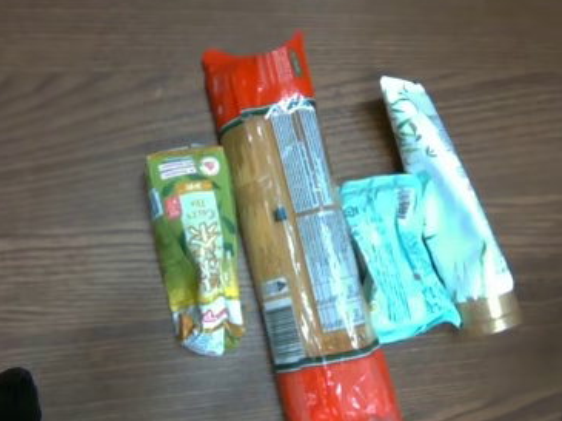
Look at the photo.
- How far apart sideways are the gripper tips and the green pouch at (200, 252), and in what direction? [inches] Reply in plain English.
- Estimate: 2.3 inches to the left.
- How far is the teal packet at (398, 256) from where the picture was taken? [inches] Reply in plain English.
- I'd estimate 14.8 inches.
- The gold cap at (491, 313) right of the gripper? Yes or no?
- yes
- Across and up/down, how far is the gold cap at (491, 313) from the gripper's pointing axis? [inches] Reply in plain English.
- You'd move 5.8 inches to the right and 6.0 inches down.
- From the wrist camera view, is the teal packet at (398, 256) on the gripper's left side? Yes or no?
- no
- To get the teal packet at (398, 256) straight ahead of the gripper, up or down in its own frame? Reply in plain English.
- It's down.
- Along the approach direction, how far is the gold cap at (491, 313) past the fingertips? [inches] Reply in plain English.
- Still 9.1 inches.
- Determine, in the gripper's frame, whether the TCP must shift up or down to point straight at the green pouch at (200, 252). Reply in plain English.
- Go down.
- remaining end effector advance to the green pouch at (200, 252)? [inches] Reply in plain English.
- Close to 8.4 inches.
